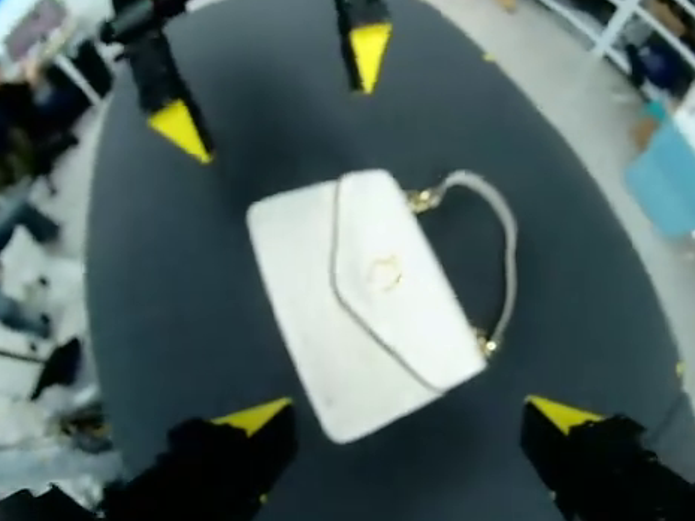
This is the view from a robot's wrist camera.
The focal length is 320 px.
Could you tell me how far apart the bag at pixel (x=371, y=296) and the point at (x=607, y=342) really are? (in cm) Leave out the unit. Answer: 27.1
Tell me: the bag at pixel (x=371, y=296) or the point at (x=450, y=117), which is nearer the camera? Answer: bag at pixel (x=371, y=296)
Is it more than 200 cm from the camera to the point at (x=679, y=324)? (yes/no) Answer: No.
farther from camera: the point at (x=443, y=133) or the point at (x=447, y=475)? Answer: point at (x=443, y=133)
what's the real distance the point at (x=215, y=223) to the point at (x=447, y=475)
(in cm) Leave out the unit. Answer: 34.2
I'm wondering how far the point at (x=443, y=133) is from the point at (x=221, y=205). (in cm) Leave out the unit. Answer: 27.2
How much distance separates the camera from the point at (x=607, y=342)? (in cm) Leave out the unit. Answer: 25.4
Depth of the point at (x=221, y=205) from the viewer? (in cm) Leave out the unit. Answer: 33.6
